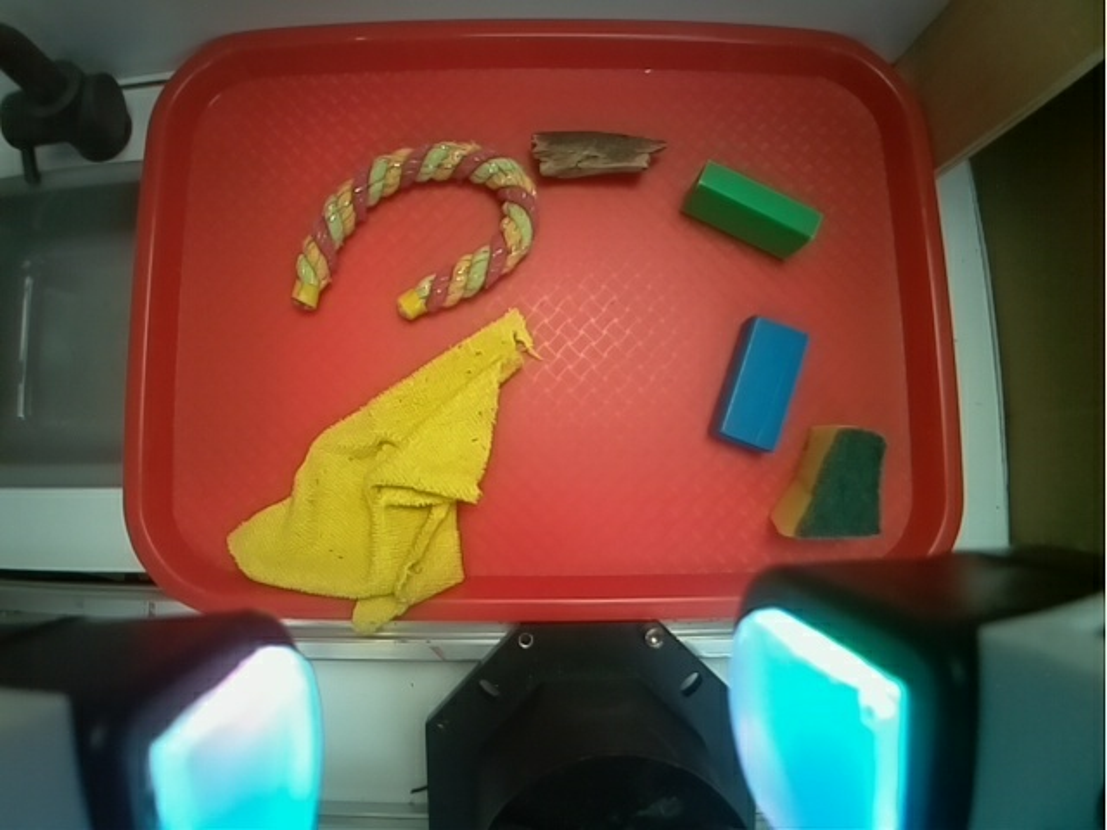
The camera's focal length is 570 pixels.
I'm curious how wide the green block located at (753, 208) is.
2.9 centimeters.
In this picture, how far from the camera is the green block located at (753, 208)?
26.9 centimeters.
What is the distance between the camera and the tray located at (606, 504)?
28.1 centimeters.
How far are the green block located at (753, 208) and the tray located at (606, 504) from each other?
15.9 centimeters.
